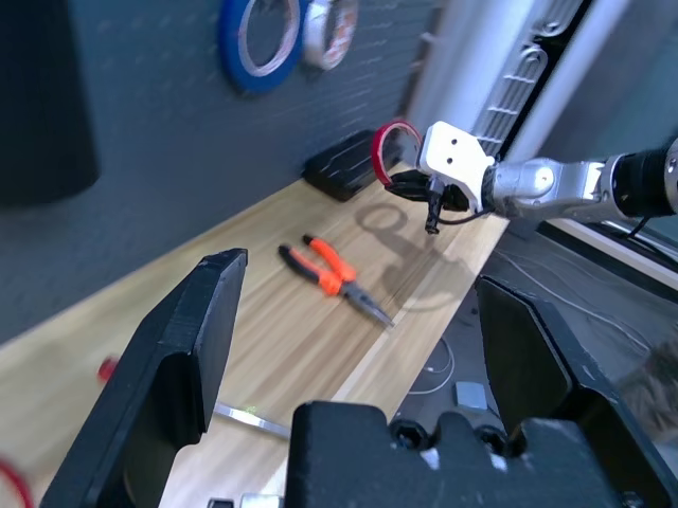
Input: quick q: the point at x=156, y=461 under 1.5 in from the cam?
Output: no
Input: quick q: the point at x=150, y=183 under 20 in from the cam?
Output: yes
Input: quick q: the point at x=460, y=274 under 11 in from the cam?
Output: no
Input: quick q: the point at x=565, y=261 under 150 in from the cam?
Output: yes
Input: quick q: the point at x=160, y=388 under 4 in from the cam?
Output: yes
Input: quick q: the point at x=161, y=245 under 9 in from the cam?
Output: no
